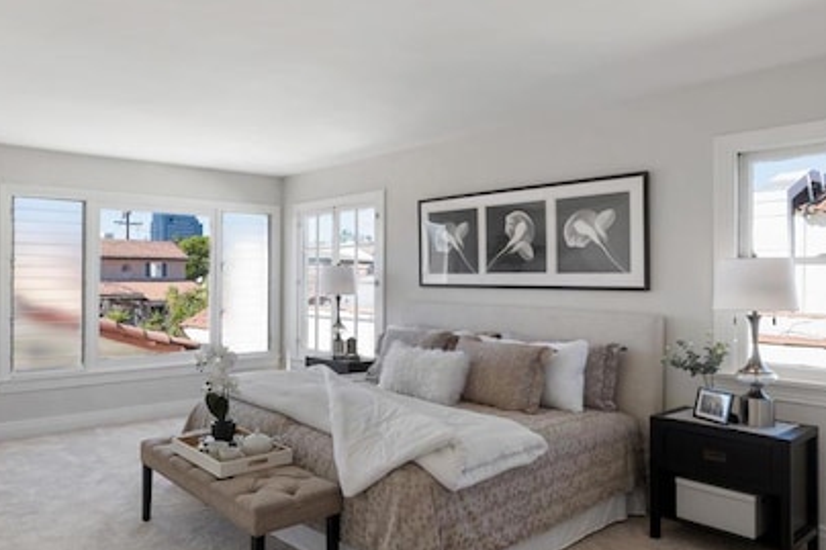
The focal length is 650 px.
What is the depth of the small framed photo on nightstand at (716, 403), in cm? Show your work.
Edges: (694, 402), (733, 411)
Real size ~ 20.0 cm
Size in the image = sqrt((733 - 694)**2 + (411 - 402)**2) = 40 px
Depth = focal length * real size / size in the image = 650 * 20.0 / 40 = 325.0 cm
